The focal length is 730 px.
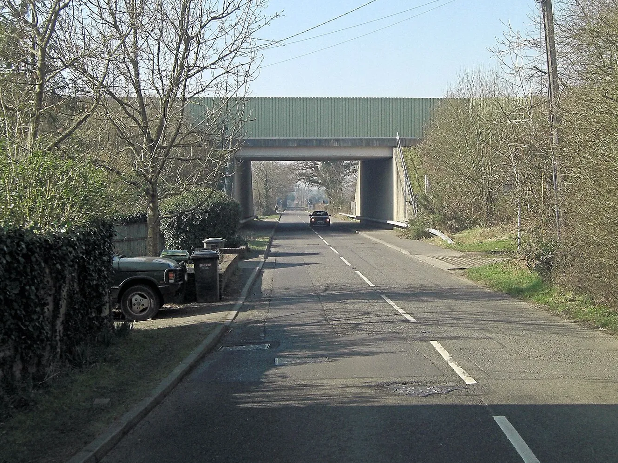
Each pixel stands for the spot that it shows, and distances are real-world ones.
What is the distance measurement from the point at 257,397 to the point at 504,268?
14933 millimetres

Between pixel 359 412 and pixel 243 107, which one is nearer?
pixel 359 412

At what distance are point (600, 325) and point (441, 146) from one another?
26.8 m

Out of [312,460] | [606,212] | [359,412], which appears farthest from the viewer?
[606,212]

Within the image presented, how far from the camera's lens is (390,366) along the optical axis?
9.82 meters

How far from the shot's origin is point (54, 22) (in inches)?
541

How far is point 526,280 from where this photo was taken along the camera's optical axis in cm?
1878

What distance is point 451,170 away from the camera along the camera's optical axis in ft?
124

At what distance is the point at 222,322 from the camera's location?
14.0 meters

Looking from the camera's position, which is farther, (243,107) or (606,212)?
(243,107)

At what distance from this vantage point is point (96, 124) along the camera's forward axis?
18.8 metres

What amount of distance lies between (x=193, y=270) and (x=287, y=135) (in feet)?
114

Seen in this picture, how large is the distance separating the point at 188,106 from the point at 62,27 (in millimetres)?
4826

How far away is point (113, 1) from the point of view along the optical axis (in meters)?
15.5

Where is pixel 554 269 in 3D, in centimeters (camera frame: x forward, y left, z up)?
(1715, -574, -88)

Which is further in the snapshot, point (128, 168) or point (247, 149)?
point (247, 149)

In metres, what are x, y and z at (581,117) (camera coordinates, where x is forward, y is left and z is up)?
(13.57, -5.09, 2.13)

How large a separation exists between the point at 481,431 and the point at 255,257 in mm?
25217

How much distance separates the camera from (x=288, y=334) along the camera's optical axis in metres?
12.8

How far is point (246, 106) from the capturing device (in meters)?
19.0

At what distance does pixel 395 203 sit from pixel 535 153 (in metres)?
34.0

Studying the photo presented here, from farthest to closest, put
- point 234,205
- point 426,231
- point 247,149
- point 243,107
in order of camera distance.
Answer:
point 247,149, point 426,231, point 234,205, point 243,107

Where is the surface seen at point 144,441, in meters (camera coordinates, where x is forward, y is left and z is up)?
(6.91, 1.51, -1.93)
